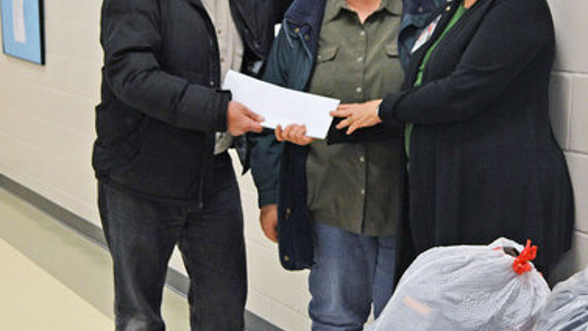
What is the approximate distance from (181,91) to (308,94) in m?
0.35

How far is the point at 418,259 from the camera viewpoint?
6.54 ft

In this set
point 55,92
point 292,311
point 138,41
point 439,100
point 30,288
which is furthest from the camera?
point 55,92

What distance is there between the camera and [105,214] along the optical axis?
9.46 ft

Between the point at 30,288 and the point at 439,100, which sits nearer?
the point at 439,100

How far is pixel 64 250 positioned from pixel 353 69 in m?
3.28

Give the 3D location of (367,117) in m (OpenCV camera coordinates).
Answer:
(0.18, -0.12, 2.32)

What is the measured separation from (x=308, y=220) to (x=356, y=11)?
59 centimetres

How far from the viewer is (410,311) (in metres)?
1.92

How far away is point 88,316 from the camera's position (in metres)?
4.23

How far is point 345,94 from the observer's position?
2.45 m

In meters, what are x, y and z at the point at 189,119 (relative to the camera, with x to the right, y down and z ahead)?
(-0.28, -0.12, 2.53)

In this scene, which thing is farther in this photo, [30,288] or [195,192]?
[30,288]

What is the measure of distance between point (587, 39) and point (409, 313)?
85cm

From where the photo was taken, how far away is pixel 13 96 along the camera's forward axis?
664 centimetres

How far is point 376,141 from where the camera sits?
8.09ft

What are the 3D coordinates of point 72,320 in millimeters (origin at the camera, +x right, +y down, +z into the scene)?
(-976, 684, 4165)

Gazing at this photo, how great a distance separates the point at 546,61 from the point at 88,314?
8.79ft

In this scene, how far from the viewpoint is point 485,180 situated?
7.21 feet

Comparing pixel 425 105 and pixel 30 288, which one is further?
pixel 30 288

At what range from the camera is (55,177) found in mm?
5969

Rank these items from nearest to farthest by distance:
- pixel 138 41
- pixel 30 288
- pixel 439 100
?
pixel 439 100 → pixel 138 41 → pixel 30 288

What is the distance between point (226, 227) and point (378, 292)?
579 millimetres
